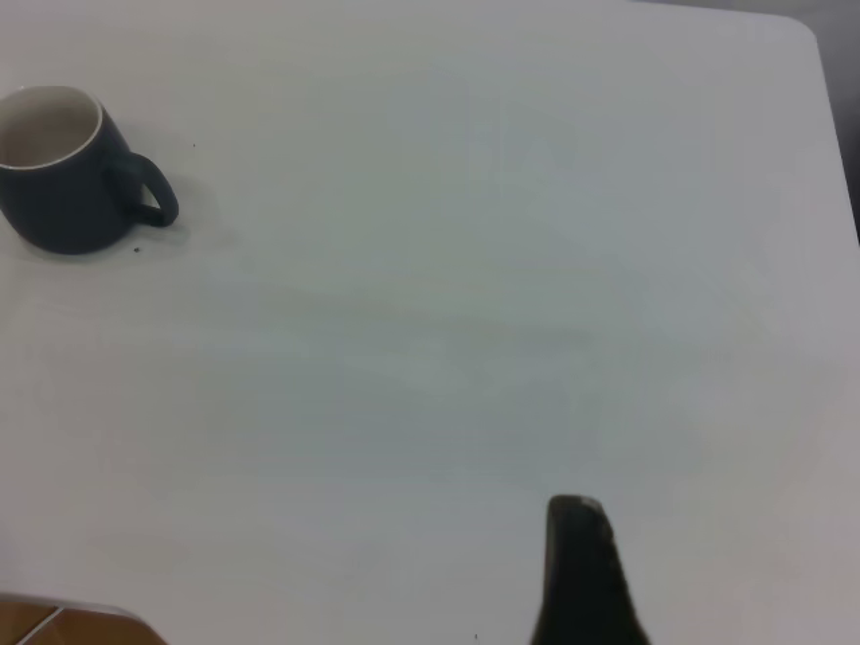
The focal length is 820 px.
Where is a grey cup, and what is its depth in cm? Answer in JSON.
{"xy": [61, 168], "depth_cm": 49.6}
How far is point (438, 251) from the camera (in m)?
0.561
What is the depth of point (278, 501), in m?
0.470
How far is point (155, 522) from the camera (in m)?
0.464
